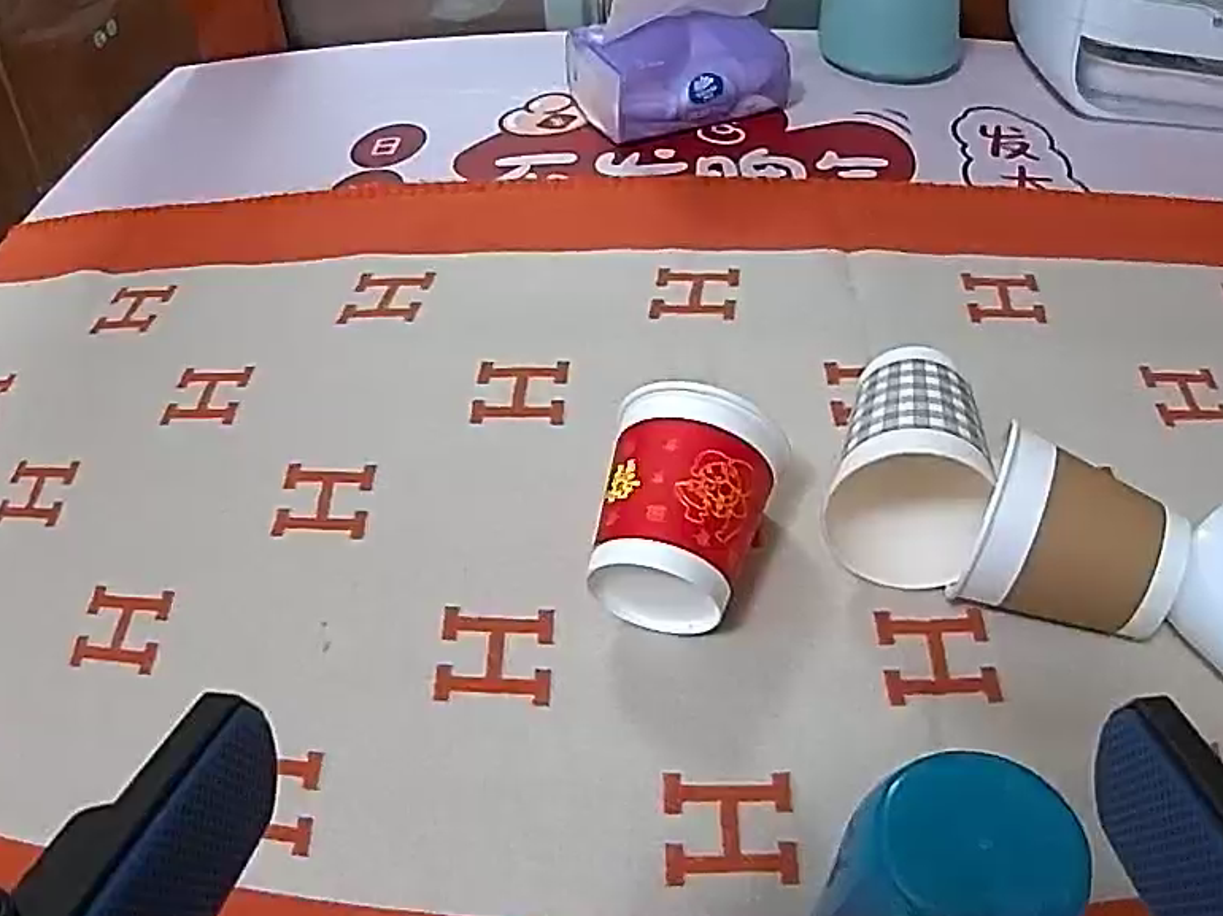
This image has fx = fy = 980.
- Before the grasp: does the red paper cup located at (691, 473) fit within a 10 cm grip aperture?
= Yes.
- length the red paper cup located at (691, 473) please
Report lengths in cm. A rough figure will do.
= 9
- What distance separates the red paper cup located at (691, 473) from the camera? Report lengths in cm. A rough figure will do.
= 35
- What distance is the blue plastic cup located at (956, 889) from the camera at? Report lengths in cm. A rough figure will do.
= 20
